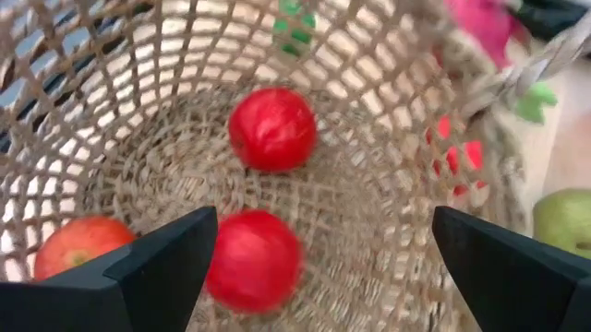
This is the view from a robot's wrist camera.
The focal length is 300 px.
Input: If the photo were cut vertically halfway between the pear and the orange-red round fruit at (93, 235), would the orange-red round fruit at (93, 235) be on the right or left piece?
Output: Left
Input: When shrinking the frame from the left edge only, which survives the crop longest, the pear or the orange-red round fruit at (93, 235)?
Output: The pear
